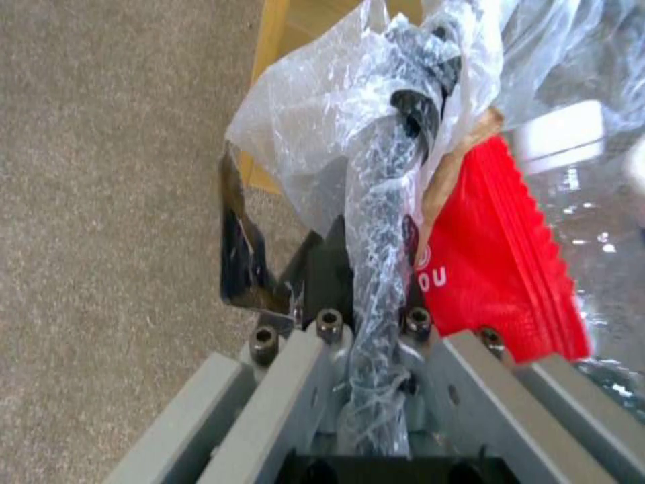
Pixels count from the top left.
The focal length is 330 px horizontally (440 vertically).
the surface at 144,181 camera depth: 36.3 cm
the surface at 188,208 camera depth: 37.3 cm
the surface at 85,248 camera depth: 32.8 cm
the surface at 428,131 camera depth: 11.6 cm
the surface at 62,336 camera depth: 30.5 cm
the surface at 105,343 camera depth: 31.5 cm
